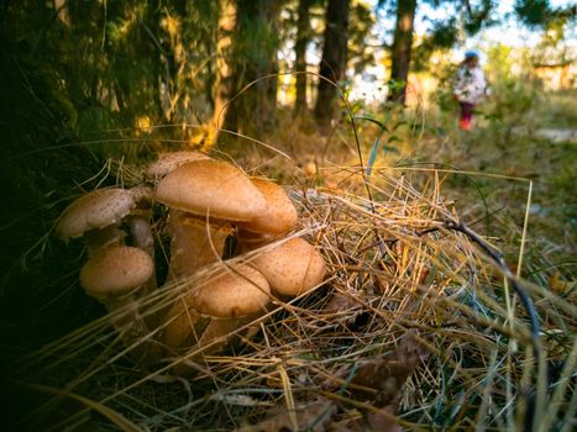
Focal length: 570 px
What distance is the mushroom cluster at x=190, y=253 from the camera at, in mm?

About 350 millimeters.

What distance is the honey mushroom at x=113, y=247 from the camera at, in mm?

About 326 millimeters.

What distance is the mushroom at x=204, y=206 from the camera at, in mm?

About 307 millimeters.

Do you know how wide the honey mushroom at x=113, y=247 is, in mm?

About 49 millimeters.

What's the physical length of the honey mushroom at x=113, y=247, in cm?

About 9.5 centimeters.

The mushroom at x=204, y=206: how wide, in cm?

About 7.0 centimeters.

